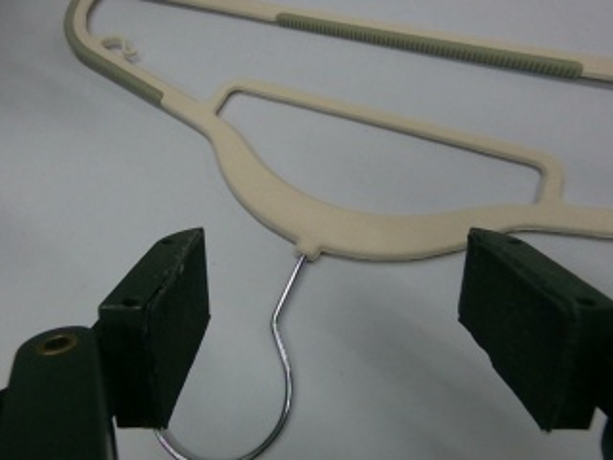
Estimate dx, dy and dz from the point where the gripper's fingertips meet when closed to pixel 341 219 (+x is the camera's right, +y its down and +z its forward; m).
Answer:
(0.007, -0.010, 0.046)

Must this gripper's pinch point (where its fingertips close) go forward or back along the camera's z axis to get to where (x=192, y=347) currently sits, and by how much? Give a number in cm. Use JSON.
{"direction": "back", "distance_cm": 2.6}

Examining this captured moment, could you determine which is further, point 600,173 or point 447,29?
point 447,29

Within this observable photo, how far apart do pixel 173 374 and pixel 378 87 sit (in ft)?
0.524

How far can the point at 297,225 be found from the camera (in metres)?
0.158

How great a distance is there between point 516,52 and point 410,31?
0.050 m

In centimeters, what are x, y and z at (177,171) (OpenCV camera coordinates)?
(-5.7, -2.6, 18.2)

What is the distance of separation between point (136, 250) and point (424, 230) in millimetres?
111

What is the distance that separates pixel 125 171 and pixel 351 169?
0.332ft

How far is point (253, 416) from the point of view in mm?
130

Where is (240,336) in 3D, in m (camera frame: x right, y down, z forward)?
(-0.023, 0.037, 0.143)

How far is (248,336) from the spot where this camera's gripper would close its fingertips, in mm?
50

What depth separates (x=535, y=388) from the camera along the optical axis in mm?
76

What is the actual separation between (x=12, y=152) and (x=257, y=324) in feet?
0.515

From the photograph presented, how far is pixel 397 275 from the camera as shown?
14.7 centimetres

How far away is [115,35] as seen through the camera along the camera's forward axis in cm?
23.3

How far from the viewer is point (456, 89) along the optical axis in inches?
7.34

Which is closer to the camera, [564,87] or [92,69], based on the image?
[564,87]

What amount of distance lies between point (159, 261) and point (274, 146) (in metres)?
0.112

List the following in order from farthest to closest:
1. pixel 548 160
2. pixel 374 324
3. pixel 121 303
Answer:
pixel 548 160 → pixel 374 324 → pixel 121 303

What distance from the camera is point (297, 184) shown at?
0.171m

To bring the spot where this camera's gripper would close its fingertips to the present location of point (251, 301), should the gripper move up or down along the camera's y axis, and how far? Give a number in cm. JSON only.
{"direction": "down", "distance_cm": 1.9}

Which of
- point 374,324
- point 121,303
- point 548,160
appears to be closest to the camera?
point 121,303

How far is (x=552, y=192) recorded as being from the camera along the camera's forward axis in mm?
154

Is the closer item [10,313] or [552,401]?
[552,401]

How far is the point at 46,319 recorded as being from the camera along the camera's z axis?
0.506ft

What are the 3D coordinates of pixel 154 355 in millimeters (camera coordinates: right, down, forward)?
(-25, 21, 67)
